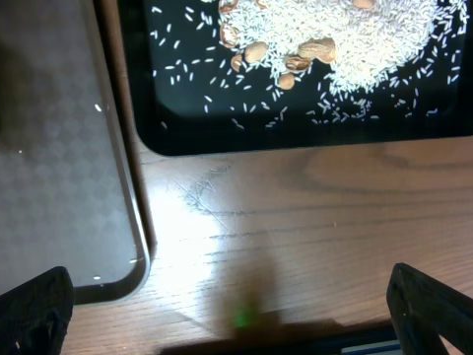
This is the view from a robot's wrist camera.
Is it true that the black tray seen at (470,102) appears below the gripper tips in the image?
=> no
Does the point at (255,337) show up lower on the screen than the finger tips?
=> yes
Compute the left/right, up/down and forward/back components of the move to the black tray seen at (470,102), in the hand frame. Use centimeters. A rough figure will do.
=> right by 20 cm, then up by 2 cm, then forward by 19 cm
